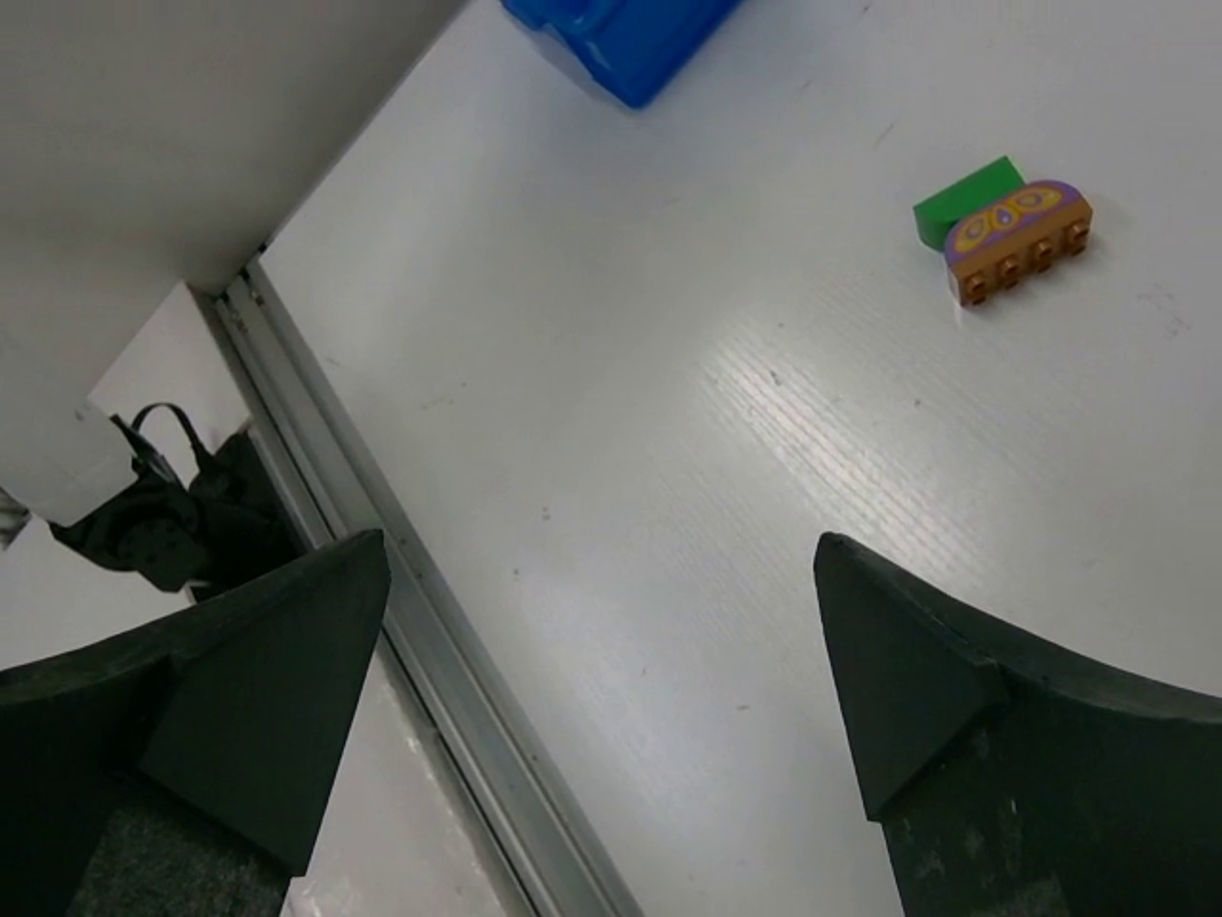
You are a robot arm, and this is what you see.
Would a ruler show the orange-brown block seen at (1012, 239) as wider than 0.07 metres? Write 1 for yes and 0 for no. 0
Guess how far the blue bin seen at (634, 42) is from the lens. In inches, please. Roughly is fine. That's 18 inches.
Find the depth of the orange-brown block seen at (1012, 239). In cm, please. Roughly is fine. 35 centimetres from the camera.
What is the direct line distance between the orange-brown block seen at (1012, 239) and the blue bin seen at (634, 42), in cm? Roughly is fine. Roughly 26 centimetres.
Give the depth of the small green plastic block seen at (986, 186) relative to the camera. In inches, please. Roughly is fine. Approximately 14 inches.
